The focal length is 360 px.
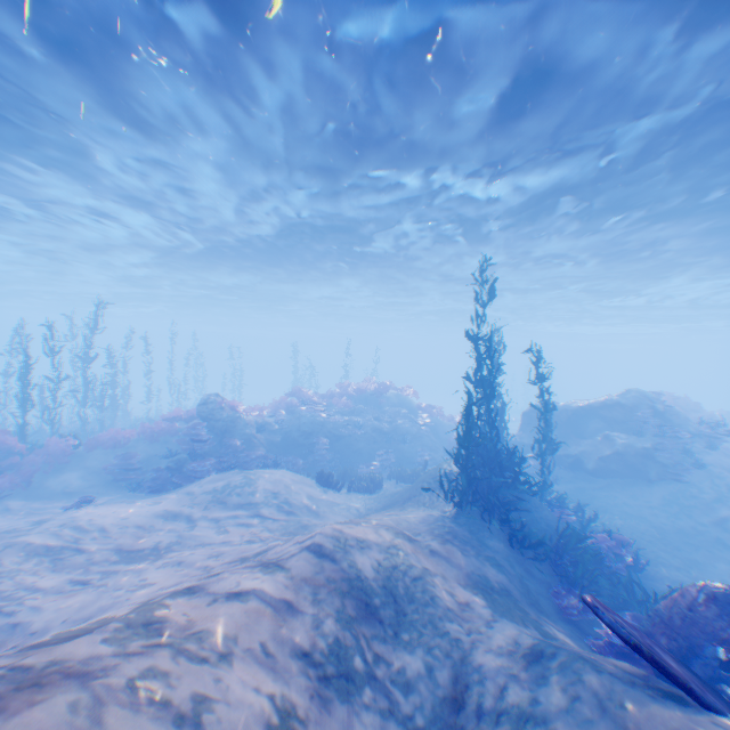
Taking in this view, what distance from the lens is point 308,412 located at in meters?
19.6

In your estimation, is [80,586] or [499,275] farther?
[499,275]

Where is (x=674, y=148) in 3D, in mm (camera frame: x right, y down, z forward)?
(9982, -6967, 11766)

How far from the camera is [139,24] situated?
819cm

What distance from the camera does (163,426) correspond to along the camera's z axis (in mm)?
17266

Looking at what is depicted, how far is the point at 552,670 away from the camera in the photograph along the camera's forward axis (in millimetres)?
4109

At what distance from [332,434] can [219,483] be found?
8.22m

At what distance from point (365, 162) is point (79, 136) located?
9767mm

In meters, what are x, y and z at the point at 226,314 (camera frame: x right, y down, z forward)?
(-20.69, -7.58, 54.50)

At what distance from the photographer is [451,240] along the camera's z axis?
20578 mm

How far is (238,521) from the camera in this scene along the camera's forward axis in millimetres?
9906

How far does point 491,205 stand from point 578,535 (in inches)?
526

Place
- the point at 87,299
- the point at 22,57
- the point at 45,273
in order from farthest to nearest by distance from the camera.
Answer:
the point at 87,299 → the point at 45,273 → the point at 22,57

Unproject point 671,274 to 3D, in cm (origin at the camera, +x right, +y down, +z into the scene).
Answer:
(2126, -630, 2534)

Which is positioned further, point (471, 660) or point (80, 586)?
point (80, 586)

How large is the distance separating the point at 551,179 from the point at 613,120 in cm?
331

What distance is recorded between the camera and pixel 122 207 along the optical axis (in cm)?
1795

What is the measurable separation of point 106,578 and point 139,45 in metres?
11.8

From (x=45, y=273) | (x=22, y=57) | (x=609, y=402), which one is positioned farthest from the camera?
(x=45, y=273)

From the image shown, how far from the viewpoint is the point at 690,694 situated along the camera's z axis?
154 inches

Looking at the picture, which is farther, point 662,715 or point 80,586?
point 80,586

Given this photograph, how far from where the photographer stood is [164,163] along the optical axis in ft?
45.5

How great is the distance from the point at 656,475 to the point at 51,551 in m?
20.4
